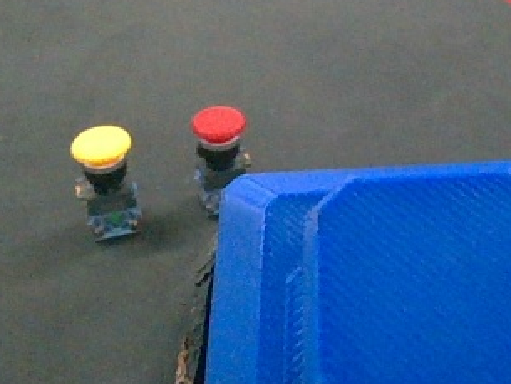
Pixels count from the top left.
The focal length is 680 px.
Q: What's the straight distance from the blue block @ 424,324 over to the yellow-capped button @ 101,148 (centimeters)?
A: 42.4 centimeters
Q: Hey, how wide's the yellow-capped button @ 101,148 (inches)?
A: 1.5 inches
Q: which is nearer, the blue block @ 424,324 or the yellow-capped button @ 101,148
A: the blue block
